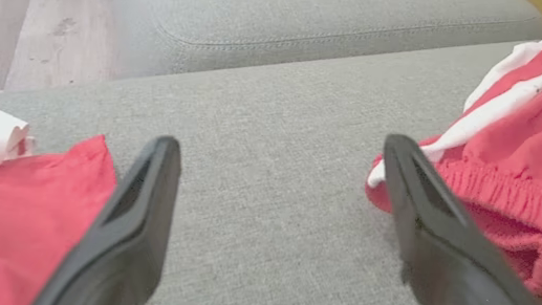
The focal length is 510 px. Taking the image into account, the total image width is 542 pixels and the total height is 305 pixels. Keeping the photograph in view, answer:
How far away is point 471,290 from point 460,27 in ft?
2.047

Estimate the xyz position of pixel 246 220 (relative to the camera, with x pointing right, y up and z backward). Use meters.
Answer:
(-0.011, -0.032, -0.243)

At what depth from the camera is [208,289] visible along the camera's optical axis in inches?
8.30

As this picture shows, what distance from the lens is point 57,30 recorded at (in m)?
1.412

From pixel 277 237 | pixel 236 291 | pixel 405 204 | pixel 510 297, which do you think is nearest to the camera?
pixel 510 297

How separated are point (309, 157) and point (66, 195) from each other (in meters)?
0.127

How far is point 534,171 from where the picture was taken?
0.209 meters

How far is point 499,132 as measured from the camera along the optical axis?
23.3 cm

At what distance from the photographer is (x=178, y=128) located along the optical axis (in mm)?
316

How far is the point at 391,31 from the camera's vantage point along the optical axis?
60.5cm

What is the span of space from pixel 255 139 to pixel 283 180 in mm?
42

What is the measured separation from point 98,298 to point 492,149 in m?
0.196

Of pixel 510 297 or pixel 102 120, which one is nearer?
pixel 510 297

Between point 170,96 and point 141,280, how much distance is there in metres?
0.287

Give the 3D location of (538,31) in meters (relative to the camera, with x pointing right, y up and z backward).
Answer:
(0.368, 0.166, -0.681)

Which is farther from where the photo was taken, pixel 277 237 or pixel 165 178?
pixel 277 237

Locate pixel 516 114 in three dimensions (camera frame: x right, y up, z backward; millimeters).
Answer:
(122, 19, -250)

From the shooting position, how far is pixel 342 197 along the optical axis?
0.846 ft

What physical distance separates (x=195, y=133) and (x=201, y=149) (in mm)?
19

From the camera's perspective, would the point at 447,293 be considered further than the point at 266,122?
No

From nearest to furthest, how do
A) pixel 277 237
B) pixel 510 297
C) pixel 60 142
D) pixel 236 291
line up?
pixel 510 297
pixel 236 291
pixel 277 237
pixel 60 142

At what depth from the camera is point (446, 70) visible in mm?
399

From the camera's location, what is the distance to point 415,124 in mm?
319
